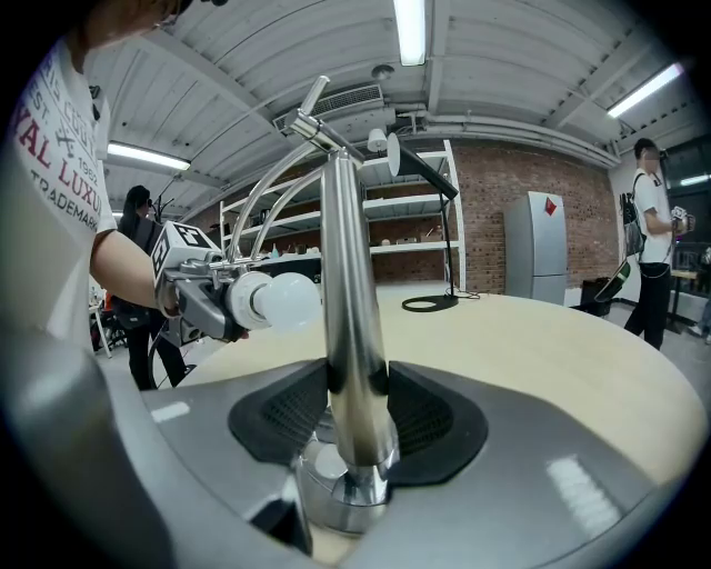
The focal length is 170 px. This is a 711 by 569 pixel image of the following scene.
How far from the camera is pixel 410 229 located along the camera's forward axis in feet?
6.31

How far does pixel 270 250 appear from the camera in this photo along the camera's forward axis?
7.939 feet

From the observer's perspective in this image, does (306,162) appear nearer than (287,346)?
No

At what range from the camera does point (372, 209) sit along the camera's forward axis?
1494mm

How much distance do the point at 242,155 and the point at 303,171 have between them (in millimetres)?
1136

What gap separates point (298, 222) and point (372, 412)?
1.92 metres

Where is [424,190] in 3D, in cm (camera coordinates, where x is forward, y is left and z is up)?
(179.5, -78.4, 109.3)

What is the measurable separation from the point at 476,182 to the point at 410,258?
1.27 metres

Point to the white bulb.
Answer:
[284, 300]

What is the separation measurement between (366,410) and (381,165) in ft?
5.70

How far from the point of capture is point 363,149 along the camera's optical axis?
74.36 inches

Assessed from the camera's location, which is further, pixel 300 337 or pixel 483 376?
pixel 300 337

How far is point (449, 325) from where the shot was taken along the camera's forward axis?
0.38 meters

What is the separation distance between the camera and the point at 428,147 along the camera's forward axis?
169.6 centimetres

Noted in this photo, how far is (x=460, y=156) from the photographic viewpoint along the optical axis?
1609mm

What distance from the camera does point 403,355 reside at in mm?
284

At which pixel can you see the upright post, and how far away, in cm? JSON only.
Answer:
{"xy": [351, 332], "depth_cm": 8.9}

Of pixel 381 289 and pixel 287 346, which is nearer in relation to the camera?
pixel 287 346

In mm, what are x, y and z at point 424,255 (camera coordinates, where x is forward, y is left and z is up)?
(1950, -795, 322)
